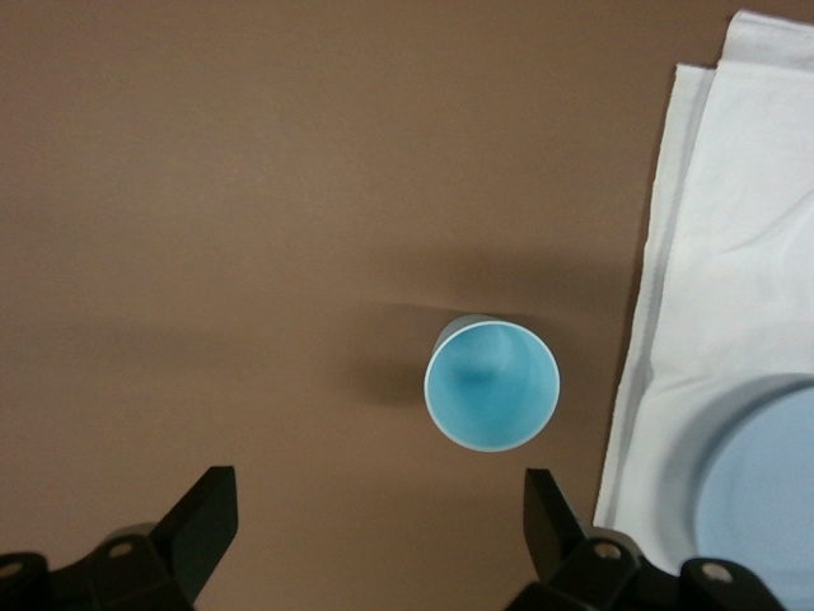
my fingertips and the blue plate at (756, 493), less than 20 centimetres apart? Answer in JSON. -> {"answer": false}
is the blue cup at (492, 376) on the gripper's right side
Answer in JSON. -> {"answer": true}
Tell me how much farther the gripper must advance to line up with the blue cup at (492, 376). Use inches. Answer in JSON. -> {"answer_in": 7.9}
